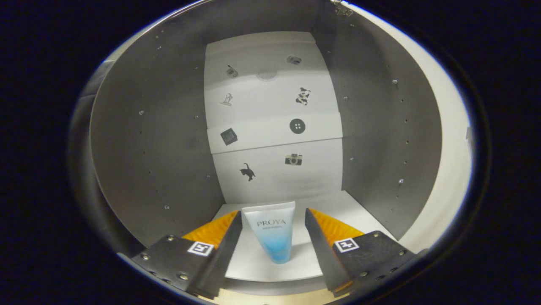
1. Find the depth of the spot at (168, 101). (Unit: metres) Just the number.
0.176
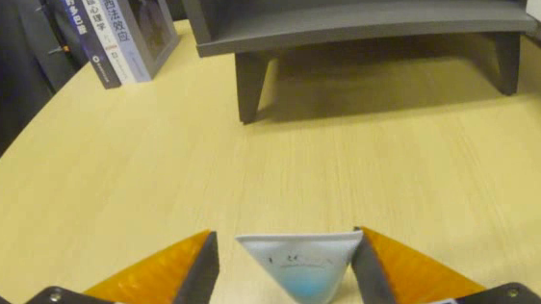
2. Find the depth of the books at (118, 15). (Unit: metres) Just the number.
0.384
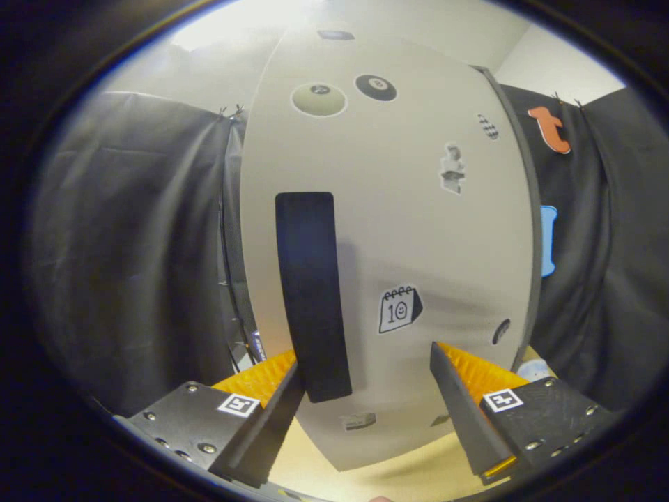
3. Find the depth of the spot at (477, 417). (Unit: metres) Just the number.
0.050
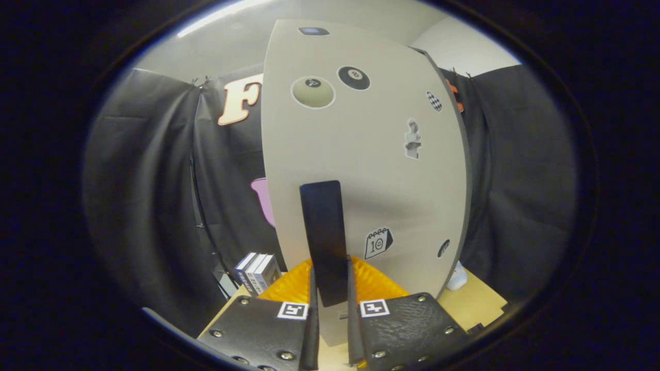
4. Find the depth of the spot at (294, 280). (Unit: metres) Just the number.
0.100
